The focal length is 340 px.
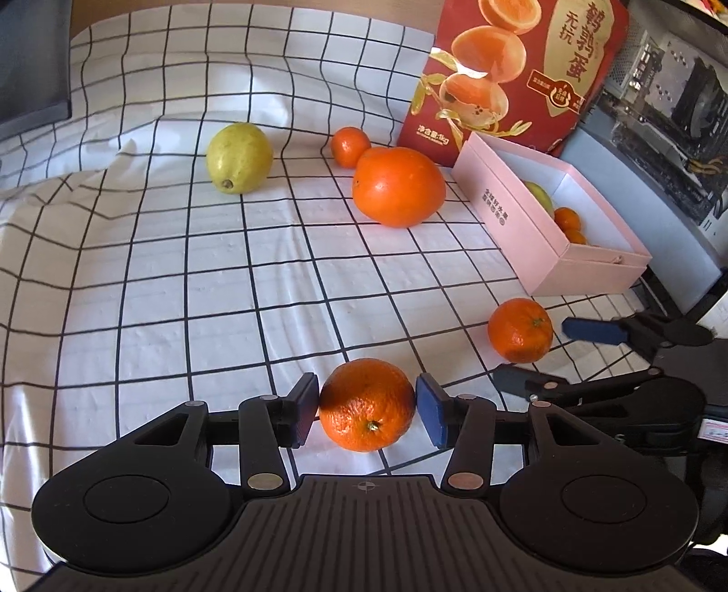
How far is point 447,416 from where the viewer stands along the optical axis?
10.3 cm

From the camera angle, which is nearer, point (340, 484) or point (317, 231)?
point (340, 484)

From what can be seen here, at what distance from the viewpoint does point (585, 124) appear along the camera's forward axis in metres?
0.433

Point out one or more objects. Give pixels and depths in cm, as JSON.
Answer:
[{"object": "green fruit", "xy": [541, 198], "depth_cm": 29.8}, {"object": "pink box", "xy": [514, 214], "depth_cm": 30.0}, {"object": "red carton", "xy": [514, 78], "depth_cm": 30.9}, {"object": "tangerine", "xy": [366, 405], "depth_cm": 12.9}]

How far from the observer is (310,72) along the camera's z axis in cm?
33.0

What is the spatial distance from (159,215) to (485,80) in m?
0.367

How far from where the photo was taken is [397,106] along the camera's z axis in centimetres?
40.2

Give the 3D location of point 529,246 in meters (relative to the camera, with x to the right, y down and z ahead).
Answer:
(0.152, -0.051, 0.286)

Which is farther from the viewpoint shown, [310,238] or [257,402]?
[310,238]

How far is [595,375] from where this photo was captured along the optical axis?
250 mm

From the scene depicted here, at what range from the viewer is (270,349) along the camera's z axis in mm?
197

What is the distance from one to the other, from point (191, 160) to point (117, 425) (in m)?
0.248

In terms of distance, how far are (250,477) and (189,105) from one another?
1.165 ft

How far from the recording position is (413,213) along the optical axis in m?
0.266

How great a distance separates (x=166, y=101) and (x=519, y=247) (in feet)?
1.262

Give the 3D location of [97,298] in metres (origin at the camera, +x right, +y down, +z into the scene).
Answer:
(-0.183, -0.002, 0.182)

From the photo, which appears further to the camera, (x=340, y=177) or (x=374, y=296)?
(x=340, y=177)

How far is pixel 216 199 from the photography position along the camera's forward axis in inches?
10.61
